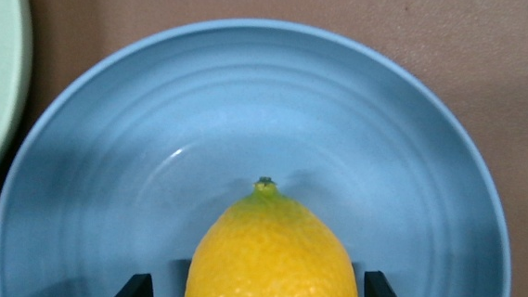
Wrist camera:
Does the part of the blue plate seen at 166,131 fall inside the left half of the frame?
yes
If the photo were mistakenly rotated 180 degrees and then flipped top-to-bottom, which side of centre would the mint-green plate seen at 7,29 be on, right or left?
right
